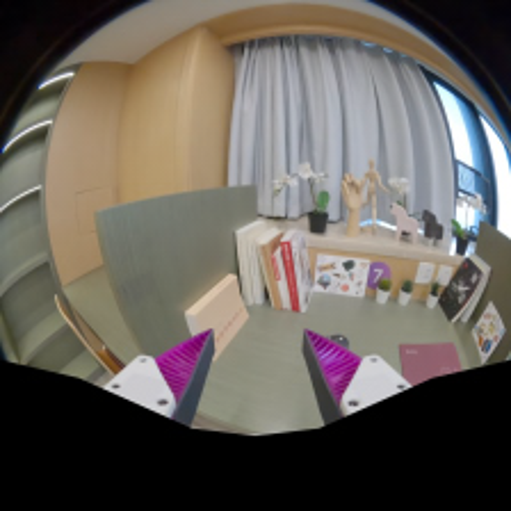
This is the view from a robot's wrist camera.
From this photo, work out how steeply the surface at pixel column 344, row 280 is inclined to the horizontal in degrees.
81 degrees

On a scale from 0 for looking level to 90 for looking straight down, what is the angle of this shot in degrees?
20 degrees

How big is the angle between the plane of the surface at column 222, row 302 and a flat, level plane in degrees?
77 degrees

